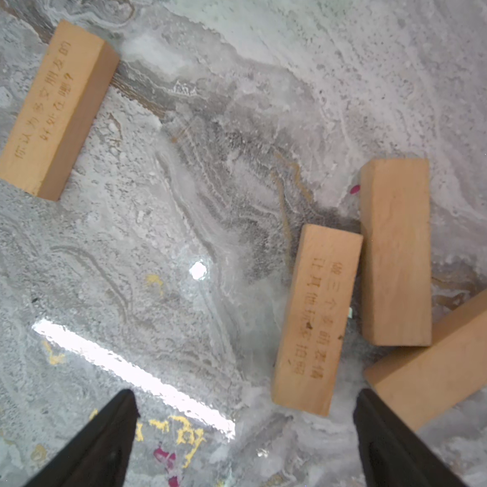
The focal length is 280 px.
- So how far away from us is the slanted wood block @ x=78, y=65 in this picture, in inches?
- Looks like 5.1in.
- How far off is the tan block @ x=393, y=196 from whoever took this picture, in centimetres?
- Roughly 12.2cm.
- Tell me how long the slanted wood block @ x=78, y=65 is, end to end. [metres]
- Roughly 0.074m at its longest.
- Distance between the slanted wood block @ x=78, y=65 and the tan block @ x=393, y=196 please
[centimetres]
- Around 15.2cm, point to point.
